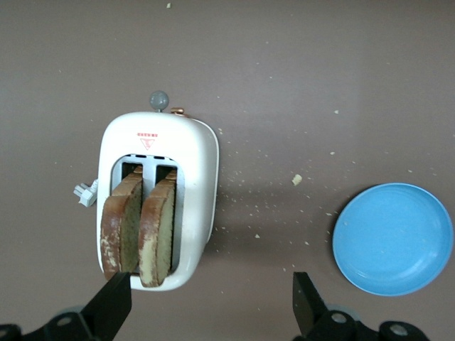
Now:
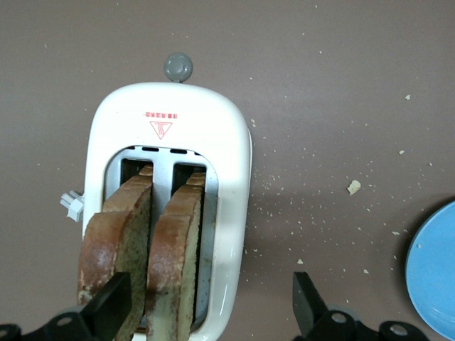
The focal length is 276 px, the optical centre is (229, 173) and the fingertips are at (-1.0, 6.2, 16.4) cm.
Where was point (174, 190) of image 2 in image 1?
[157, 182]
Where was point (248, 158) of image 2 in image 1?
[208, 160]
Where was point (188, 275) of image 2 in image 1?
[165, 236]
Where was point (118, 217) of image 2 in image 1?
[121, 199]
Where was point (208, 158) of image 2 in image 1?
[178, 162]
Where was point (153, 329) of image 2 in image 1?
[142, 259]
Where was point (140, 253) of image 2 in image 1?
[135, 223]
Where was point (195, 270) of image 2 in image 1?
[171, 234]
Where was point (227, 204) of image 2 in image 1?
[190, 191]
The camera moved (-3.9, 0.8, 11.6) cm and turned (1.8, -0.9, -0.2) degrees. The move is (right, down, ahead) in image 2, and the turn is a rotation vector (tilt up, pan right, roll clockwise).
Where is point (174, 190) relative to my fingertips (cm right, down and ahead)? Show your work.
Same point in image 1: (157, 182)
Lens distortion: small
Corrected for the turn = (157, 182) rotated by (-1.8, 0.9, 0.2) degrees = (161, 190)
Parallax in x = 161 − 174 = -13 px
Pixels from centre = 161 − 229 = -68 px
Depth = (focal length × move right − pixels from centre × move ahead) / parallax = (276 × (-3.9) − (-68) × 11.6) / (-13) = (-1076.4 − (-788.8)) / (-13) = -287.6 / (-13) = 22.1 cm
Right of the camera = (x − centre x) × depth / focal length = (174 − 229) × 22.1 / 276 = -4.4 cm
Down from the camera = (y − centre y) × depth / focal length = (190 − 173) × 22.1 / 276 = 1.4 cm
Offset = (right, down, depth) − fingertips = (-4.4, 1.4, 22.1) − (-1.0, 6.2, 16.4) = (-3.4, -4.8, 5.7) cm
Between the fingers? no
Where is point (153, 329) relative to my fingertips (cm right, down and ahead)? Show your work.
Same point in image 1: (142, 259)
Lens distortion: small
Corrected for the turn = (142, 259) rotated by (-1.8, 0.9, 0.2) degrees = (146, 268)
Parallax in y = 268 − 329 = -61 px
Pixels from centre = 268 − 173 = 95 px
Depth = (focal length × move down − pixels from centre × move ahead) / parallax = (276 × 0.8 − 95 × 11.6) / (-61) = (220.8 − 1102) / (-61) = -881.2 / (-61) = 14.4 cm
Right of the camera = (x − centre x) × depth / focal length = (153 − 229) × 14.4 / 276 = -4.0 cm
Down from the camera = (y − centre y) × depth / focal length = (329 − 173) × 14.4 / 276 = 8.1 cm
Offset = (right, down, depth) − fingertips = (-4.0, 8.1, 14.4) − (-1.0, 6.2, 16.4) = (-3.0, 1.9, -2.0) cm
Between the fingers? maybe
